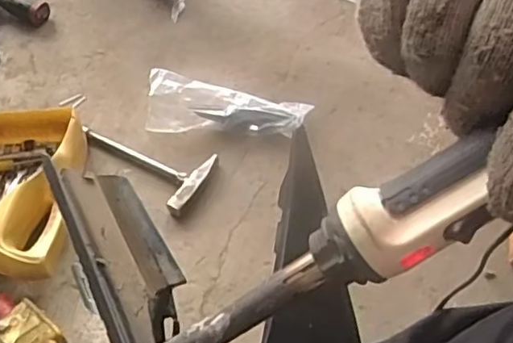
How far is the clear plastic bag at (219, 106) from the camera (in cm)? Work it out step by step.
Edge pixels: (147, 99), (313, 110)
Physical size: about 29.7 cm
Apparent size = sqrt((313 - 147)^2 + (110 - 99)^2) = 166 px
Focal length: about 580 px
Depth = focal length * physical size / apparent size = 580 * 29.7 / 166 = 103.8 cm
